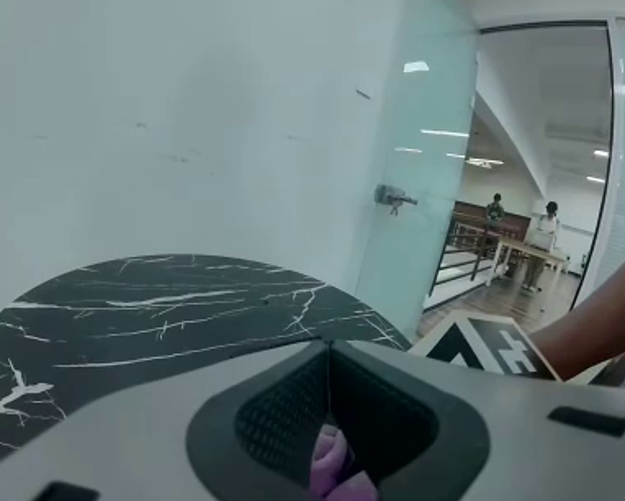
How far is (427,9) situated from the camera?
2.799ft

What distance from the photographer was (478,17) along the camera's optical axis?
1.045 m

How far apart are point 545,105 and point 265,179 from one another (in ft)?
12.581

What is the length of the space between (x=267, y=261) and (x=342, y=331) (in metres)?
0.476

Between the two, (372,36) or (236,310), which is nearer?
(236,310)

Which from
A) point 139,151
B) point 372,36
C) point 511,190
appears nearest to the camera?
point 139,151

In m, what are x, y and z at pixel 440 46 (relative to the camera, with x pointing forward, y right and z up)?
(0.978, 0.696, 1.103)

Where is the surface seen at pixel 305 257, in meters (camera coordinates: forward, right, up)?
(1.000, -0.030, -0.030)

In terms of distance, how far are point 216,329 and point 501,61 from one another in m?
2.949

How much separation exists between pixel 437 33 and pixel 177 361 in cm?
170.0

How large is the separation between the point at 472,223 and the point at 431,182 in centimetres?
338.5

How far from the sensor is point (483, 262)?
4.003 m

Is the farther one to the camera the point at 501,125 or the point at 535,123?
the point at 535,123

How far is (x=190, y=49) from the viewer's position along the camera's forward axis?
0.537m

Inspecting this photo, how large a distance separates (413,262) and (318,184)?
2.767 feet

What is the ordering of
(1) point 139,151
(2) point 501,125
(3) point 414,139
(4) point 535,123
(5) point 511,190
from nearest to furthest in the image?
(1) point 139,151, (3) point 414,139, (2) point 501,125, (4) point 535,123, (5) point 511,190

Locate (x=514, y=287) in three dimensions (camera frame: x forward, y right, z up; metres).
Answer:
(3.794, 3.736, -0.776)

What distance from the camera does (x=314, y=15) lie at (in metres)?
0.661

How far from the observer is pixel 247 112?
0.697m

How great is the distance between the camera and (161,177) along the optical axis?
0.633 metres

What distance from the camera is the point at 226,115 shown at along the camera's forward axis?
66.6 centimetres

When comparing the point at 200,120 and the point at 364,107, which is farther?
the point at 364,107

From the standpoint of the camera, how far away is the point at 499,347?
0.118 m
